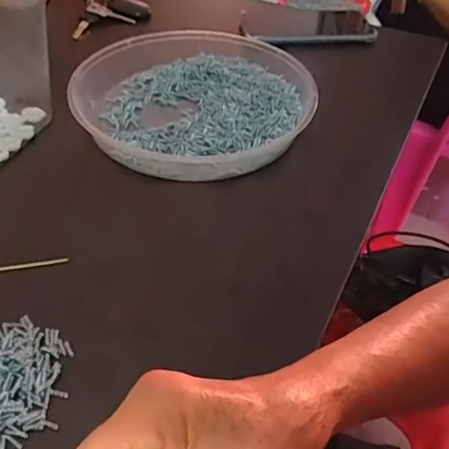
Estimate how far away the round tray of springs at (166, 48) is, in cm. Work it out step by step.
Endpoints: (67, 102), (317, 102)
Physical size ≈ 24.6 cm
Size in the image = 317 − 67 = 250 px
Focal length ≈ 530 px
Distance from the camera = focal length × physical size / size in the image = 530 × 24.6 / 250 = 52.2 cm
